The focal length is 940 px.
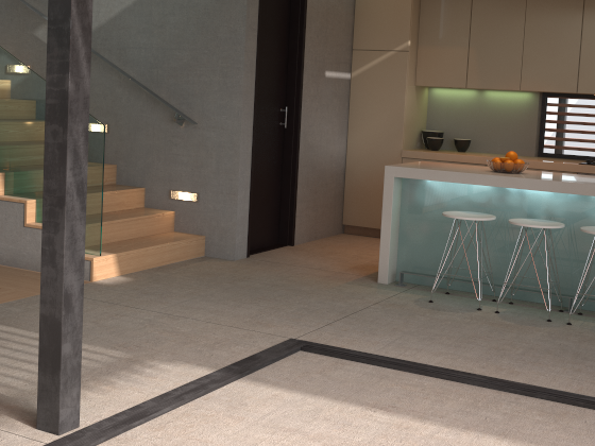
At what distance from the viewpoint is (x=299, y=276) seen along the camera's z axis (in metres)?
7.27

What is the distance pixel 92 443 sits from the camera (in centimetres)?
376

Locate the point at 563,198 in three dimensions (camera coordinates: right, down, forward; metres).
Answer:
(1.87, -0.18, 6.63)

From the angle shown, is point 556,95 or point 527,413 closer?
point 527,413

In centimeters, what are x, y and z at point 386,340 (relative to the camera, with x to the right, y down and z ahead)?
(52, 69, 554)

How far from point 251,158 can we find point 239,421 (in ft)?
12.9

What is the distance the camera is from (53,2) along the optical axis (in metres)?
3.61

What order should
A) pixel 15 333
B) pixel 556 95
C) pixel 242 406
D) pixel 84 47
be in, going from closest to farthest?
pixel 84 47
pixel 242 406
pixel 15 333
pixel 556 95

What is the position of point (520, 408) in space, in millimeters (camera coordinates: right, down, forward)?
(1059, 880, 4525)

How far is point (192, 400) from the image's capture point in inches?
172

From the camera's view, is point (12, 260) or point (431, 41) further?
point (431, 41)

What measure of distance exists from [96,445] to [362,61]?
620cm

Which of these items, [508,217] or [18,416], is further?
[508,217]

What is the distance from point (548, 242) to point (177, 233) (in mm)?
3070

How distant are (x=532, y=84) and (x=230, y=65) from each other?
117 inches

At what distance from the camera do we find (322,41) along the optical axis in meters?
8.72

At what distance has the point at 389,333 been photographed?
569 cm

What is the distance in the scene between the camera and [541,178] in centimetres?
659

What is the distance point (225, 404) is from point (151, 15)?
4.53 metres

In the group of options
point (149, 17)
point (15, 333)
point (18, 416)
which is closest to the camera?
point (18, 416)

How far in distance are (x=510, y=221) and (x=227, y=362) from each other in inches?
95.1

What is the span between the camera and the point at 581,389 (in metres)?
4.81

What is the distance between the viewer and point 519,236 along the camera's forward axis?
20.9ft
